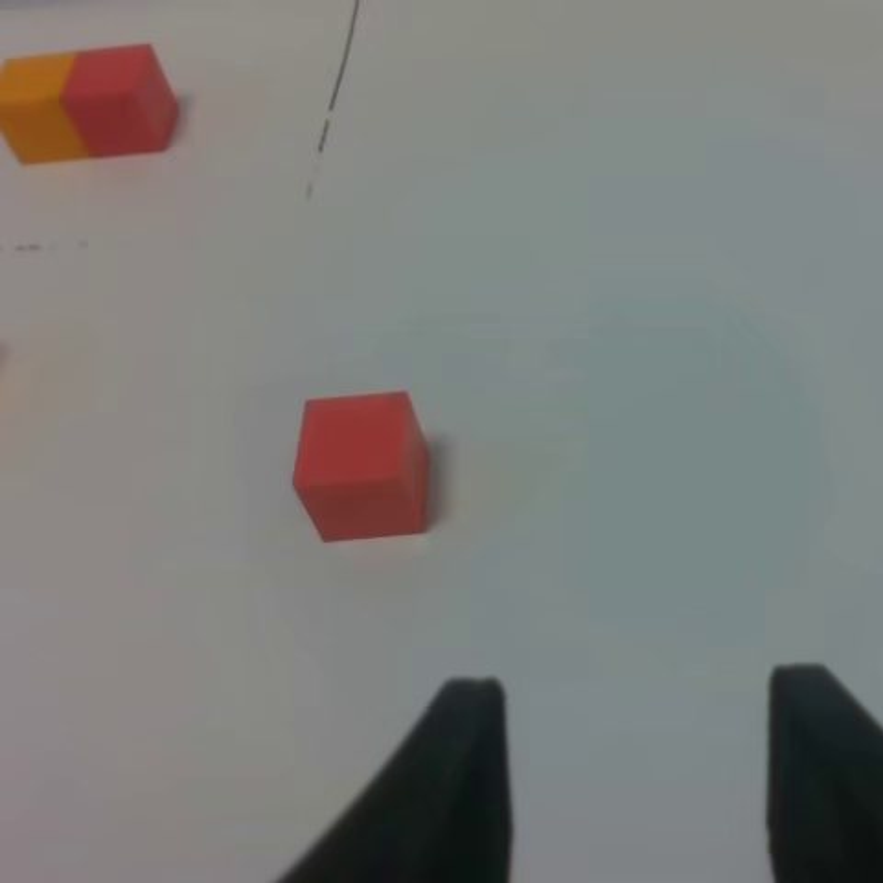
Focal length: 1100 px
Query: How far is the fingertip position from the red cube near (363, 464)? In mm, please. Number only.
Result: 273
